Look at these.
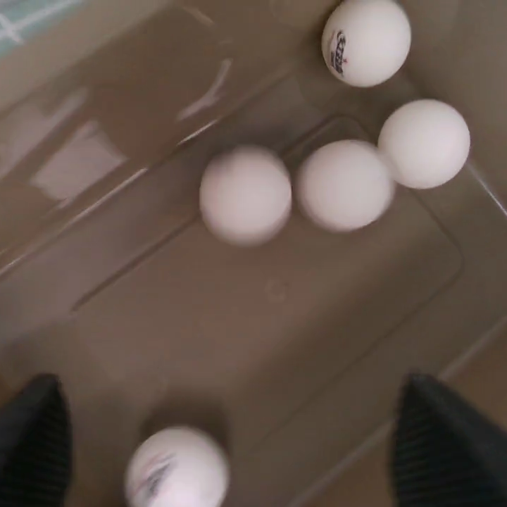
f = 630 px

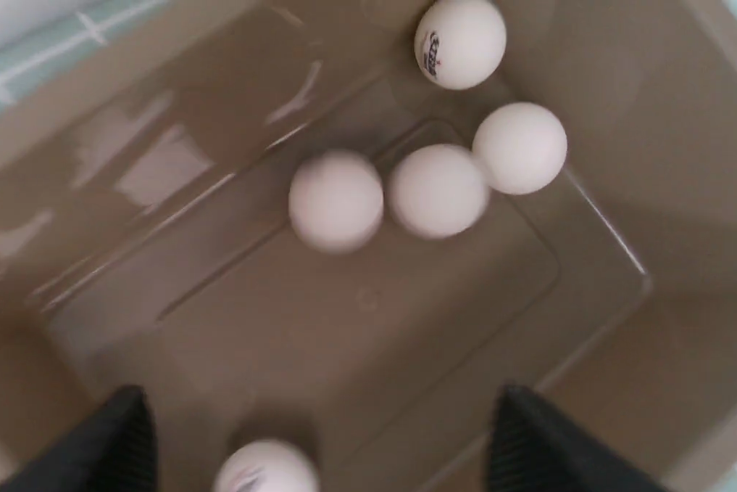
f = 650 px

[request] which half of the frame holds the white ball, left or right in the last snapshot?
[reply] right
